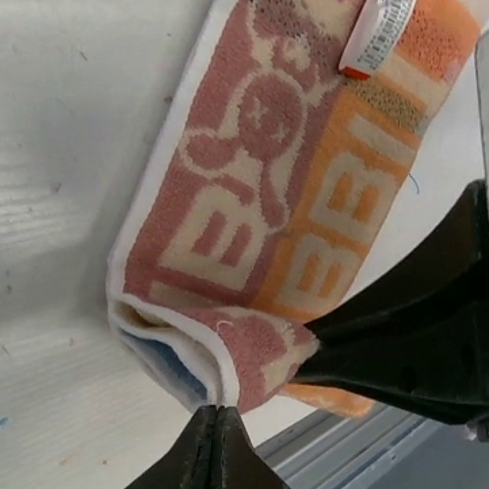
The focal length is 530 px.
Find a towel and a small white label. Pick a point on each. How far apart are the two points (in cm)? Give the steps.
Towel: pixel (283, 156), depth ~ 20.6 cm
Small white label: pixel (379, 20), depth ~ 19.1 cm
Difference across the image ~ 5.7 cm
Depth difference = 20.6 - 19.1 = 1.5 cm
Total distance = sqrt(difference across the image**2 + depth difference**2) = sqrt(5.7**2 + 1.5**2) = 5.9 cm
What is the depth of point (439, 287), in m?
0.14
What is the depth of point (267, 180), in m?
0.20
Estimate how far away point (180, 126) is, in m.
0.17
